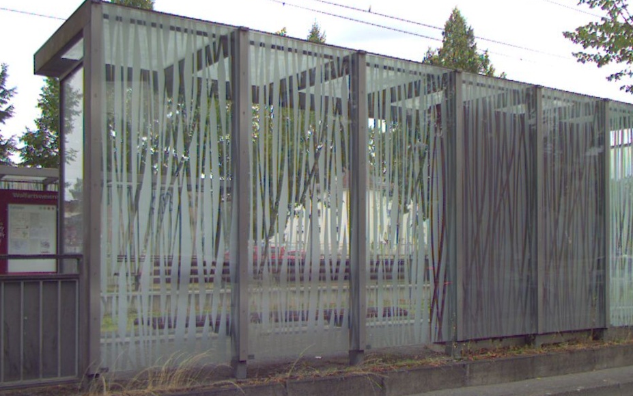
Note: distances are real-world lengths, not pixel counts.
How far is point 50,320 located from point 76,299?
0.21 m

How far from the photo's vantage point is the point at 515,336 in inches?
290

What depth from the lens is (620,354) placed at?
311 inches

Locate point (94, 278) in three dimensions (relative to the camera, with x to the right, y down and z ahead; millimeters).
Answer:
(-1574, 541, 4627)

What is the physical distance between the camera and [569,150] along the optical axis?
7.96 m

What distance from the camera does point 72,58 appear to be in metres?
4.80

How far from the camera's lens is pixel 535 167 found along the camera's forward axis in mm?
7457

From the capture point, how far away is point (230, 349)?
17.0ft

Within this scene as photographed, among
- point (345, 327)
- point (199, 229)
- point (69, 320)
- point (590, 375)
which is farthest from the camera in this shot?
point (590, 375)

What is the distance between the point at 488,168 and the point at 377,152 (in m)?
34.1

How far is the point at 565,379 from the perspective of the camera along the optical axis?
6.74m

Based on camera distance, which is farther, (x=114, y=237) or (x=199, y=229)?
(x=199, y=229)

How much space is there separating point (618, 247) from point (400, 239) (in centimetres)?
344

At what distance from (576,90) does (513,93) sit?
914 millimetres

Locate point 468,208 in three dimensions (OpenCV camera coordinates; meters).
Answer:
(1.53, 0.11, 7.00)

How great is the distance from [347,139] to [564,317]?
3.50m

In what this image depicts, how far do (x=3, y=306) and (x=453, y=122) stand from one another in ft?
14.8

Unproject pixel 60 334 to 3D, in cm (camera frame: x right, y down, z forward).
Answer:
(-178, 91, 451)

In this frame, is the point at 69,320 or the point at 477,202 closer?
the point at 69,320

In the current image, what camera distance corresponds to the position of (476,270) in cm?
703

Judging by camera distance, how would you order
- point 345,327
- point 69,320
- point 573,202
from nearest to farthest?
point 69,320 → point 345,327 → point 573,202

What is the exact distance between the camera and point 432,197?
6.70 meters

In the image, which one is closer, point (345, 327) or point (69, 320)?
point (69, 320)
